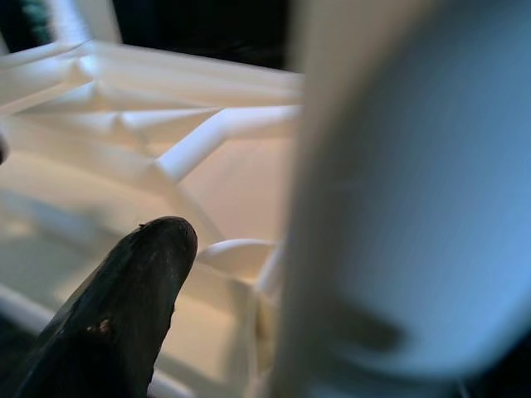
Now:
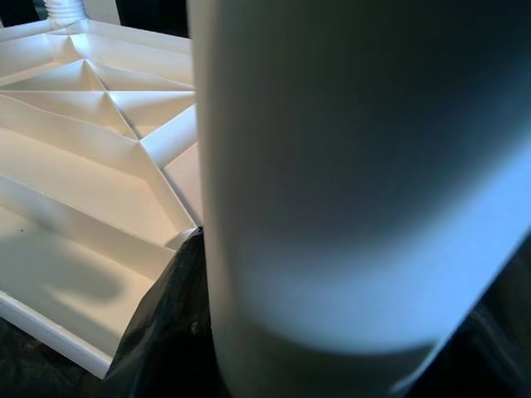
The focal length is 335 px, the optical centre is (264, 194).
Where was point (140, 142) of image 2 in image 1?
[157, 161]
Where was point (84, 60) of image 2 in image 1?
[94, 83]
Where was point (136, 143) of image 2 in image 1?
[152, 162]
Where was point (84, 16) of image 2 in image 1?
[90, 38]
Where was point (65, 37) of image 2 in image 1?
[73, 60]
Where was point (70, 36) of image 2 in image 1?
[77, 59]
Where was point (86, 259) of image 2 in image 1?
hidden
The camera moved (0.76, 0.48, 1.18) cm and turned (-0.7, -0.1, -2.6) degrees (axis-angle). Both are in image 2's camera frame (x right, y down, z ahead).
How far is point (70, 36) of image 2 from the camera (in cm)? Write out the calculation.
Same point in image 1: (77, 59)
Lens distortion: small
Without the rotation = (77, 59) rotated by (0.7, 0.1, 2.6) degrees = (83, 46)
Shift in x = 83 - 70 = 13 px
Pixels from centre = 83 - 264 = -181 px
Depth = (focal length × move right - pixels from centre × move ahead) / shift = (335 × 0.76 - (-181) × 1.18) / 13 = (254.6 - (-213.58)) / 13 = 468.18 / 13 = 36.0 cm
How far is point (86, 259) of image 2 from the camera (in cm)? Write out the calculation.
Same point in image 1: hidden, so can't triangulate
Depth by eye ≈ 15.2 cm
